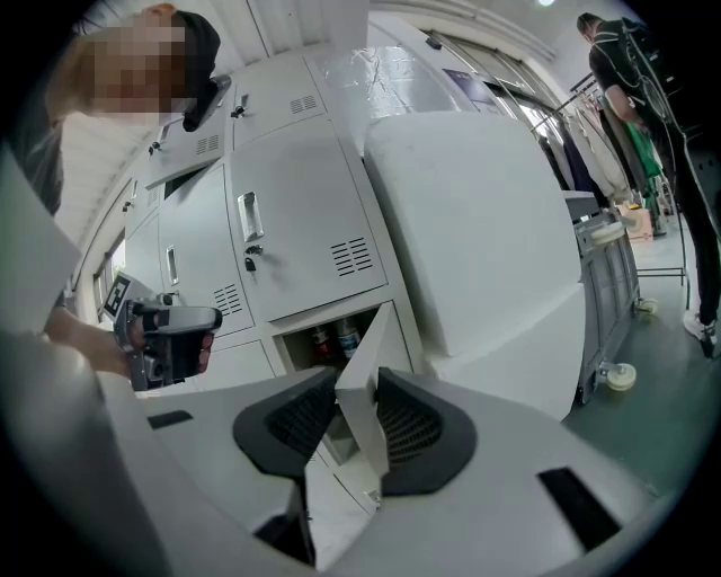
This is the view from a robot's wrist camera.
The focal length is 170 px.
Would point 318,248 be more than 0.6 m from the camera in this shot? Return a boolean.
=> False
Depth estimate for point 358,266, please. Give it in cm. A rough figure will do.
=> Its depth is about 32 cm.
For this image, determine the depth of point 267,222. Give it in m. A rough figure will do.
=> Looks like 0.31 m.
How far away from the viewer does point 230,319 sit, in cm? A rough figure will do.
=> Close to 32 cm.
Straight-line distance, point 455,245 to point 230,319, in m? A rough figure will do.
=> Close to 0.50 m.
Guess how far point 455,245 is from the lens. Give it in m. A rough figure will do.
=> The depth is 0.30 m.
